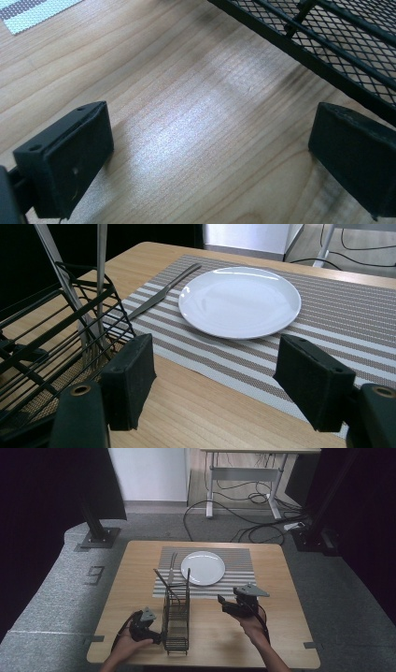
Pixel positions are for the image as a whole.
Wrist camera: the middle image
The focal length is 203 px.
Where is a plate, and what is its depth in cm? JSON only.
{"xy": [239, 301], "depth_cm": 35.5}
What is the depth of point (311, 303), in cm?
33.9
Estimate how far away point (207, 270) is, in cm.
45.8
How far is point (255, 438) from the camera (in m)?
0.203
